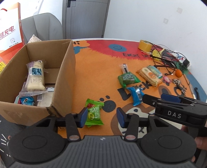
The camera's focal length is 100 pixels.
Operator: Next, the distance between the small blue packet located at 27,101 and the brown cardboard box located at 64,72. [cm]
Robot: 11 centimetres
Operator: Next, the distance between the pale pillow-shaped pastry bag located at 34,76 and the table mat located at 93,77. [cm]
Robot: 17 centimetres
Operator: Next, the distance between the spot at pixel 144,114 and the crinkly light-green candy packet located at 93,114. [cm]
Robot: 14 centimetres
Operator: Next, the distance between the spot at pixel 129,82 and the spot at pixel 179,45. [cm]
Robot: 73 centimetres
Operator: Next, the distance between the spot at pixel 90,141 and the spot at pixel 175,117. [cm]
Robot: 12 centimetres
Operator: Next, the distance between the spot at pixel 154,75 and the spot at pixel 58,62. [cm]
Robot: 33 centimetres
